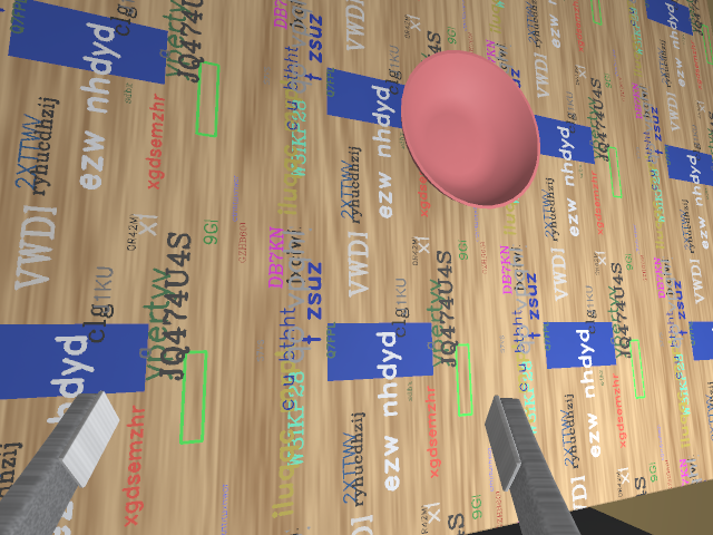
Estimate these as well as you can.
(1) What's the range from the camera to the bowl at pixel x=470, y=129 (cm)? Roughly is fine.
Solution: 41
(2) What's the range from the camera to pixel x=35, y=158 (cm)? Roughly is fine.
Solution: 28
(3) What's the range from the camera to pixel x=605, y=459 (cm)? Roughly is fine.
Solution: 42
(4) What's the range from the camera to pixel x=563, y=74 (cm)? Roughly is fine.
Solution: 48
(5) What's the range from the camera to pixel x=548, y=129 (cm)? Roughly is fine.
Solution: 46
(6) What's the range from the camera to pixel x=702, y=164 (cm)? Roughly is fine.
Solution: 55
